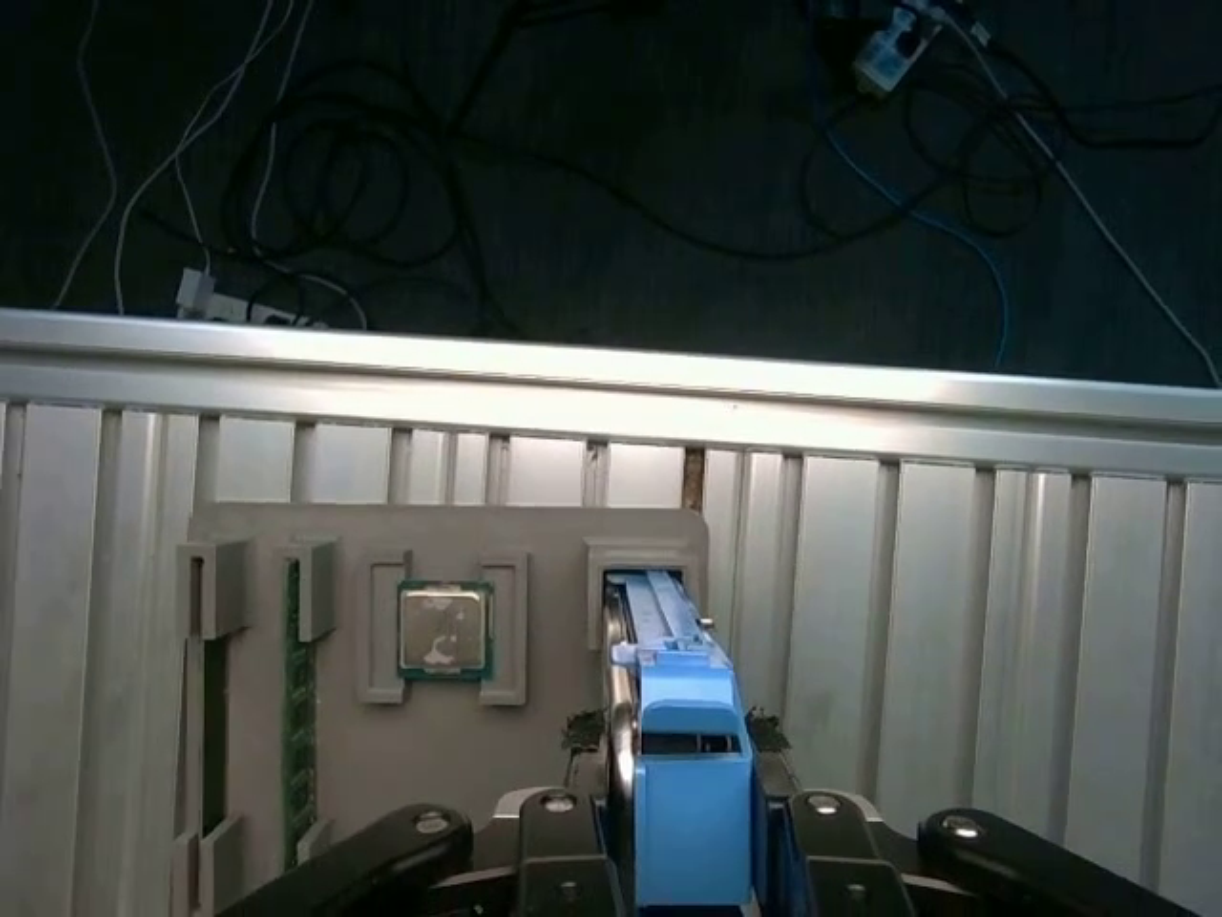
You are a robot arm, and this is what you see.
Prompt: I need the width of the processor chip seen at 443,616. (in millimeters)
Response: around 34 millimeters

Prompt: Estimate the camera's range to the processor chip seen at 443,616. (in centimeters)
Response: around 28.8 centimeters

